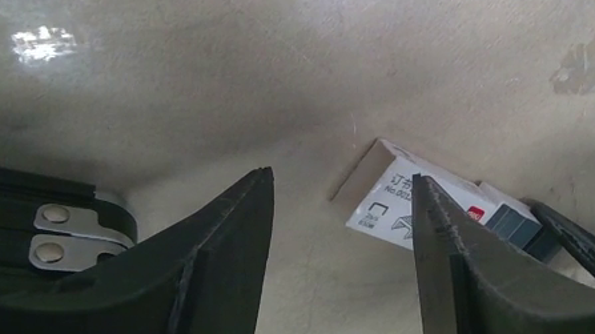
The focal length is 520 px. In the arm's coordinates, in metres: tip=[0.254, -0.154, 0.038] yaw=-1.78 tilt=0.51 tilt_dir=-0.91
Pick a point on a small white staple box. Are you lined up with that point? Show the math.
Small white staple box: pixel (378, 184)
Spot straight below the gripper: (316, 134)
Gap right in the picture ≈ 0.019 m
Gap up in the picture ≈ -0.017 m
Picture right, in the arm's axes = (cos(yaw), sin(yaw)) = (cos(-1.78), sin(-1.78)) = (-0.208, -0.978)
Picture up, in the arm's axes = (-sin(yaw), cos(yaw)) = (0.978, -0.208)
Move = gap right × picture right + gap up × picture up = 0.019 × (-0.208, -0.978) + (-0.017) × (0.978, -0.208) = (-0.021, -0.015) m
Target = tip + move = (0.254, -0.154) + (-0.021, -0.015) = (0.233, -0.169) m
Length of the move = √((-0.021)² + (-0.015)²) = 0.026 m
Lined up (within 0.02 m)? 0.026 ≥ 0.02, so no
